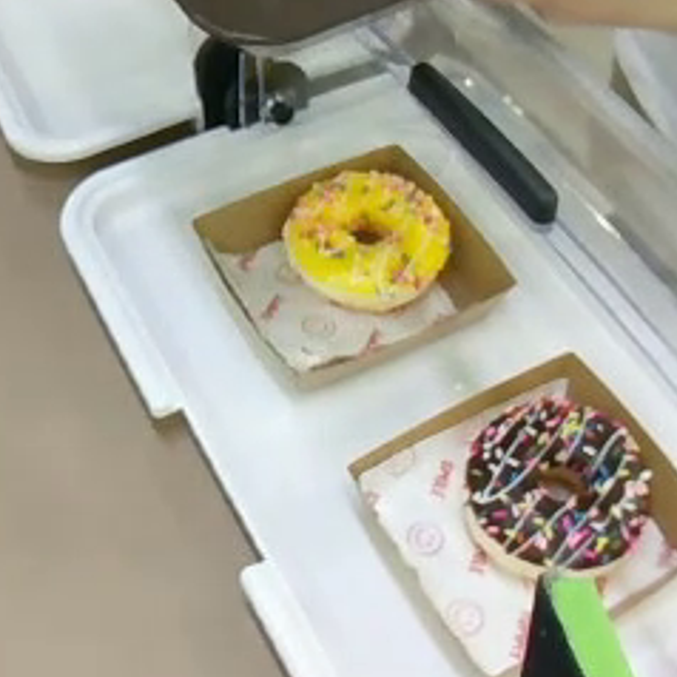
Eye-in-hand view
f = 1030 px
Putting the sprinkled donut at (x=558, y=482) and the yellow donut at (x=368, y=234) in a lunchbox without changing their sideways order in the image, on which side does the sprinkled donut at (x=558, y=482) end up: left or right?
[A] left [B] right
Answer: [B] right
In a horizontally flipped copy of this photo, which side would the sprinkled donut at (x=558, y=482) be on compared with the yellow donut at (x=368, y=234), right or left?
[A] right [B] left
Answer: [B] left
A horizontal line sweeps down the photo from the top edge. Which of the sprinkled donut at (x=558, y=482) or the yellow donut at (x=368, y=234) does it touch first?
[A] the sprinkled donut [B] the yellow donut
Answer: [B] the yellow donut
